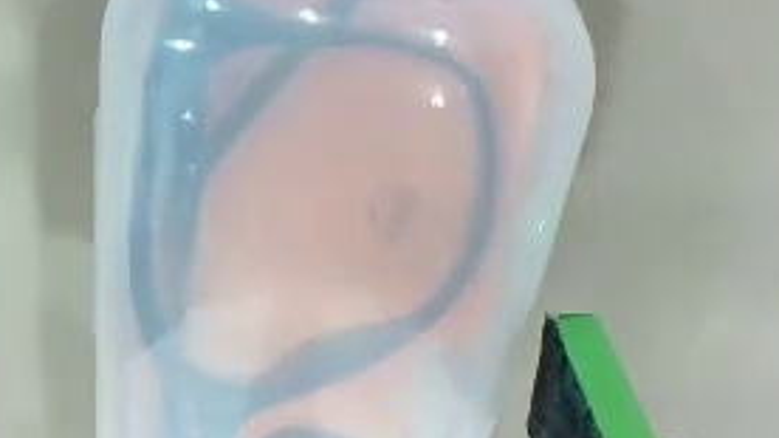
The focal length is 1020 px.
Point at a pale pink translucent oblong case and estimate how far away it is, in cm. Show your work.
Position in the image: (334, 289)
Endpoints: (95, 281), (532, 308)
Apparent size = √((532 - 95)² + (308 - 281)²) = 438 px
Physical size ≈ 6.8 cm
Distance = focal length · physical size / apparent size = 1020 · 6.8 / 438 = 15.8 cm
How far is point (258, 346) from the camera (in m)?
0.154
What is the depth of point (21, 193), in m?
0.160
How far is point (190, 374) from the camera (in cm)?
15.6
